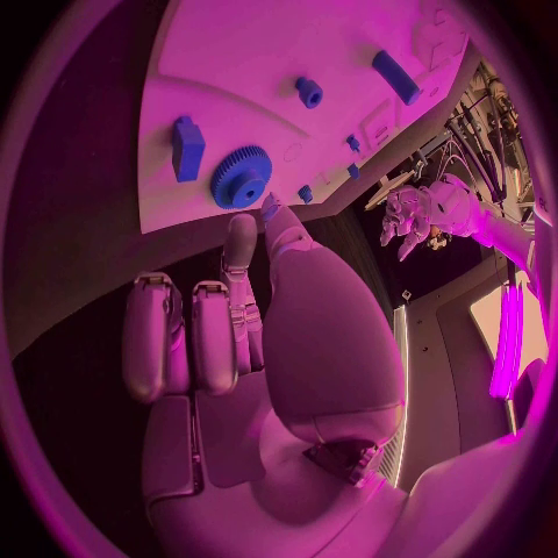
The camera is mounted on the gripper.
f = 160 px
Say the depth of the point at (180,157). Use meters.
Somewhere near 0.063 meters.
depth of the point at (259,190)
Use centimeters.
The depth is 13.9 centimeters.
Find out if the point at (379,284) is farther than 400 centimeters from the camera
no
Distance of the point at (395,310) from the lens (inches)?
Approximately 92.5 inches.
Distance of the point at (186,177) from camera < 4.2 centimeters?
no
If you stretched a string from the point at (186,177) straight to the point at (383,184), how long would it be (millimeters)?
Estimated: 1771 millimeters.
